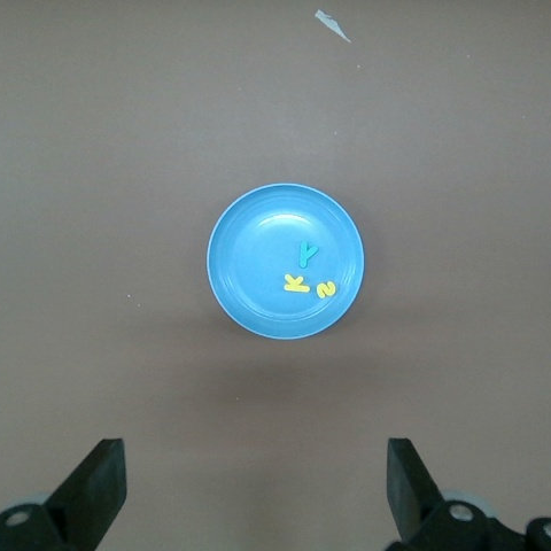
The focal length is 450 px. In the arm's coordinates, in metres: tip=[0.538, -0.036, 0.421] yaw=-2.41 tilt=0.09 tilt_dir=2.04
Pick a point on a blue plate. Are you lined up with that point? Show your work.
Blue plate: at (248, 230)
Spot straight below the gripper: (285, 270)
Offset right in the picture ≈ -0.047 m
Offset up in the picture ≈ 0.053 m
Picture right, in the arm's axes = (cos(yaw), sin(yaw)) = (cos(-2.41), sin(-2.41)) = (-0.744, -0.668)
Picture up, in the arm's axes = (-sin(yaw), cos(yaw)) = (0.668, -0.744)
Move = offset right × picture right + offset up × picture up = -0.047 × (-0.744, -0.668) + 0.053 × (0.668, -0.744) = (0.070, -0.008) m
New position = tip + move = (0.538, -0.036) + (0.070, -0.008) = (0.608, -0.044) m
Distance to move = √(0.070² + (-0.008)²) = 0.070 m
Lined up (within 0.02 m)? 0.070 ≥ 0.02, so no
